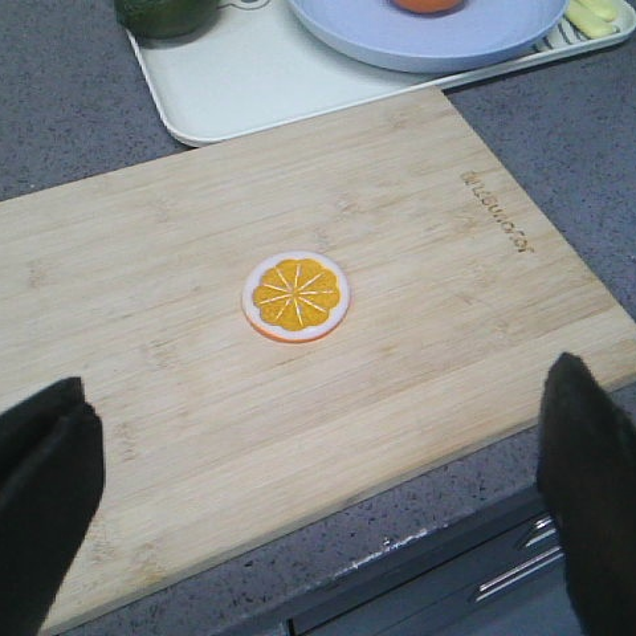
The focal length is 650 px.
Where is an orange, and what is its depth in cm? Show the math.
Pixel: (297, 297)
Edge pixels: (243, 296), (349, 296)
Apparent size = 349 - 243 = 106 px
True size ≈ 5.6 cm
Distance = focal length × true size / apparent size = 650 × 5.6 / 106 = 34.3 cm
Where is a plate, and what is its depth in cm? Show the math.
Pixel: (488, 32)
Edge pixels: (316, 36), (541, 36)
Apparent size = 541 - 316 = 225 px
True size ≈ 16.3 cm
Distance = focal length × true size / apparent size = 650 × 16.3 / 225 = 47.1 cm
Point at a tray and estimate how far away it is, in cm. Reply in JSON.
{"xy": [255, 73], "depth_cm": 47.8}
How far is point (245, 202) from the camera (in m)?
0.384
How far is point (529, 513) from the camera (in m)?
0.318
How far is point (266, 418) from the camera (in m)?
0.304
